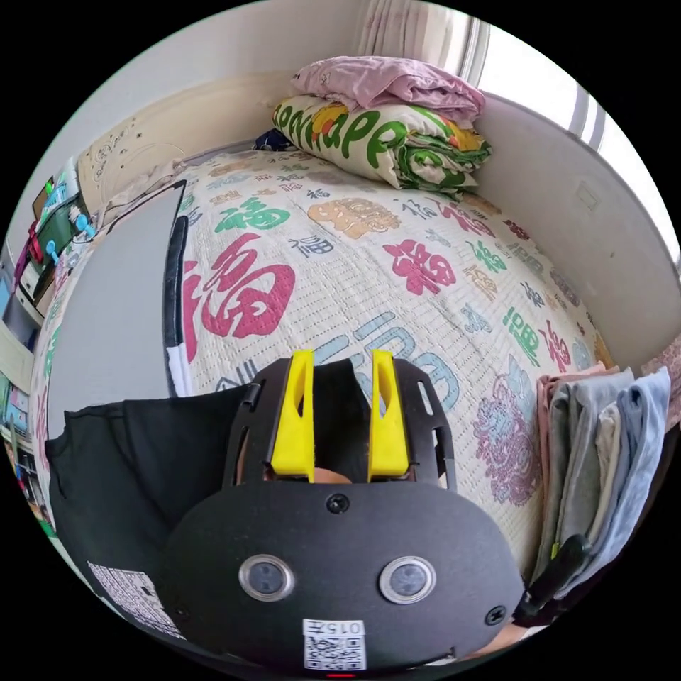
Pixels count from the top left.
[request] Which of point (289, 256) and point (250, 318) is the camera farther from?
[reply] point (289, 256)
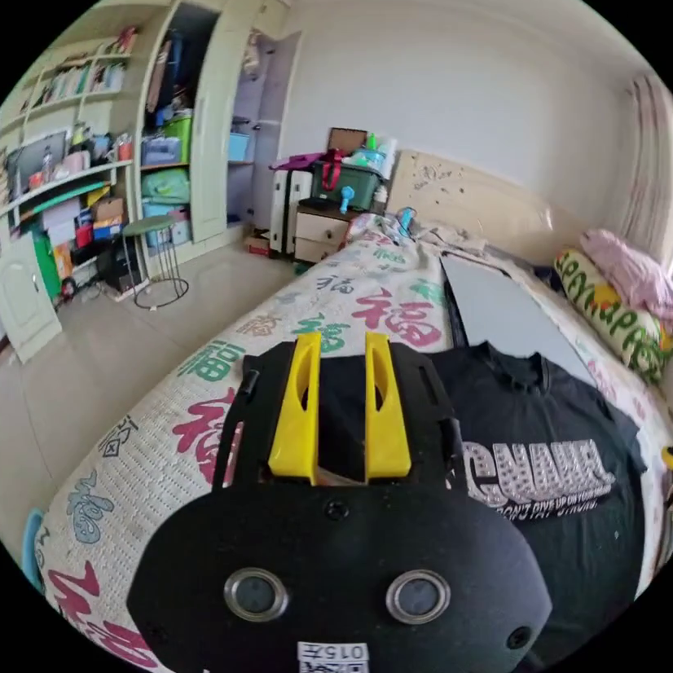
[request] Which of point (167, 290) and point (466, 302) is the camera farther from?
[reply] point (167, 290)
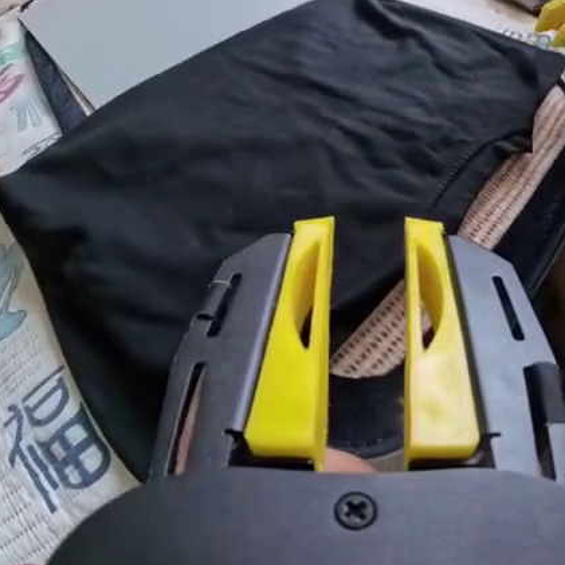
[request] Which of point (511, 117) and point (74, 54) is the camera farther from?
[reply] point (74, 54)
